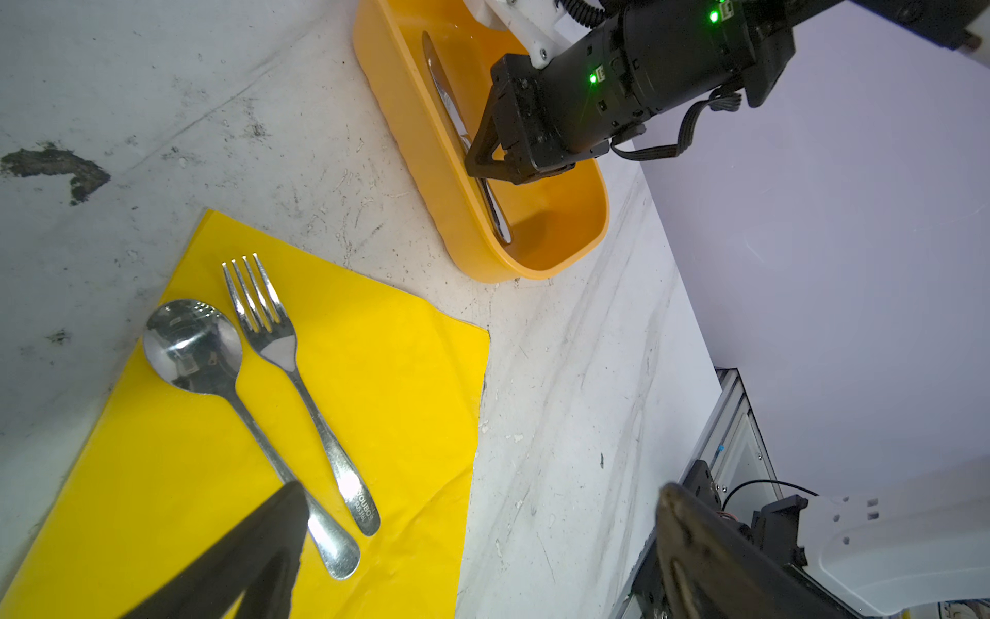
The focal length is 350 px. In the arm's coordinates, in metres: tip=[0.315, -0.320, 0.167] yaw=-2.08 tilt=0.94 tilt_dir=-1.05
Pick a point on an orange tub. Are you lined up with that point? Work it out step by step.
Orange tub: at (555, 209)
Spot straight below the gripper: (340, 461)
Gap right in the image ≈ 0.180 m
Gap up in the image ≈ 0.213 m
Image right, in the arm's axes = (cos(yaw), sin(yaw)) = (cos(-2.08), sin(-2.08)) = (-0.487, -0.873)
Image up, in the arm's axes = (-sin(yaw), cos(yaw)) = (0.873, -0.487)
Move = gap right * image right + gap up * image up = 0.180 * (-0.487, -0.873) + 0.213 * (0.873, -0.487) = (0.098, -0.261) m
Target = tip + move = (0.315, -0.320) + (0.098, -0.261) = (0.413, -0.581) m
Distance to move = sqrt(0.098^2 + (-0.261)^2) = 0.279 m
Lined up (within 0.02 m)? 0.279 >= 0.02, so no
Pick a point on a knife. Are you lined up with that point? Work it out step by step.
Knife: at (441, 82)
Spot straight below the gripper: (340, 461)
Gap right in the image ≈ 0.050 m
Gap up in the image ≈ 0.289 m
Image right, in the arm's axes = (cos(yaw), sin(yaw)) = (cos(-2.08), sin(-2.08)) = (-0.487, -0.873)
Image up, in the arm's axes = (-sin(yaw), cos(yaw)) = (0.873, -0.487)
Move = gap right * image right + gap up * image up = 0.050 * (-0.487, -0.873) + 0.289 * (0.873, -0.487) = (0.228, -0.184) m
Target = tip + move = (0.315, -0.320) + (0.228, -0.184) = (0.543, -0.504) m
Distance to move = sqrt(0.228^2 + (-0.184)^2) = 0.293 m
Lined up (within 0.02 m)? 0.293 >= 0.02, so no
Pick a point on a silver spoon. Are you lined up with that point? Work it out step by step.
Silver spoon: at (191, 336)
Spot straight below the gripper: (340, 461)
Gap right in the image ≈ -0.078 m
Gap up in the image ≈ 0.058 m
Image right, in the arm's axes = (cos(yaw), sin(yaw)) = (cos(-2.08), sin(-2.08)) = (-0.487, -0.873)
Image up, in the arm's axes = (-sin(yaw), cos(yaw)) = (0.873, -0.487)
Move = gap right * image right + gap up * image up = -0.078 * (-0.487, -0.873) + 0.058 * (0.873, -0.487) = (0.089, 0.040) m
Target = tip + move = (0.315, -0.320) + (0.089, 0.040) = (0.404, -0.280) m
Distance to move = sqrt(0.089^2 + 0.040^2) = 0.098 m
Lined up (within 0.02 m)? 0.098 >= 0.02, so no
